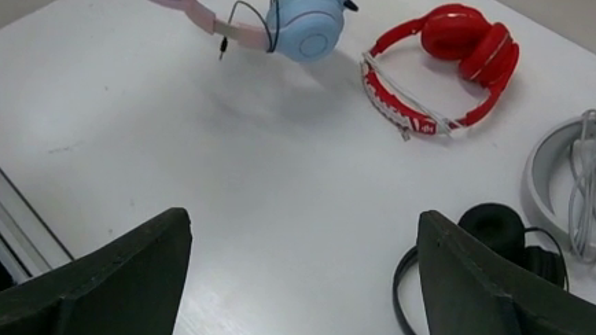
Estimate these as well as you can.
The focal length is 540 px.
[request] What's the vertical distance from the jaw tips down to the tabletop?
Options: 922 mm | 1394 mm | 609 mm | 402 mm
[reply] 402 mm
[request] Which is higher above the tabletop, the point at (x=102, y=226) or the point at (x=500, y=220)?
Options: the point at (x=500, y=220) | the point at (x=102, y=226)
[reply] the point at (x=500, y=220)
